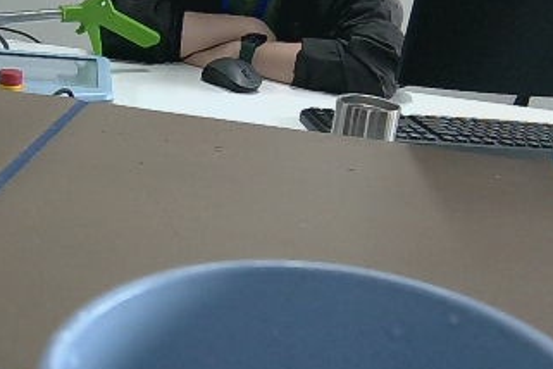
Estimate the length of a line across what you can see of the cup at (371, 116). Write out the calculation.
Actual size ≈ 5.5 cm
Opposite edges: (335, 112), (397, 120)
Size in the image = √((397 - 335)² + (120 - 112)²) = 63 px
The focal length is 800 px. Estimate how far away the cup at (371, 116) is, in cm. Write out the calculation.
Depth = focal length · actual size / size in the image = 800 · 5.5 / 63 = 69.8 cm
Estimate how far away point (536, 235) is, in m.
0.509
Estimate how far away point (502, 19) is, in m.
0.732
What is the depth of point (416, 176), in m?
0.595
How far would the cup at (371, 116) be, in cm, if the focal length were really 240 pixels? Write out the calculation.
Depth = focal length · actual size / size in the image = 240 · 5.5 / 63 = 21.0 cm
